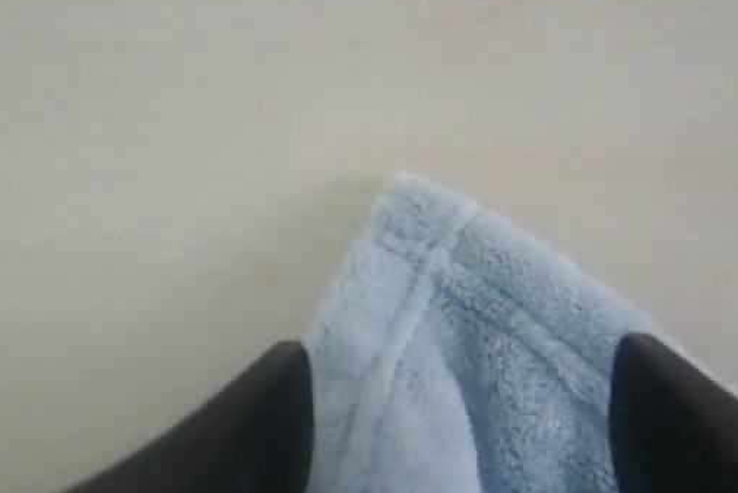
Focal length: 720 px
How far do I need to slide sideways to line up with the light-blue fluffy towel seen at (494, 410)? [inches]

0.2 to the right

Along the direction of approach, how far does the light-blue fluffy towel seen at (494, 410) lie ahead of the tips? [inches] Digits only.

1.2

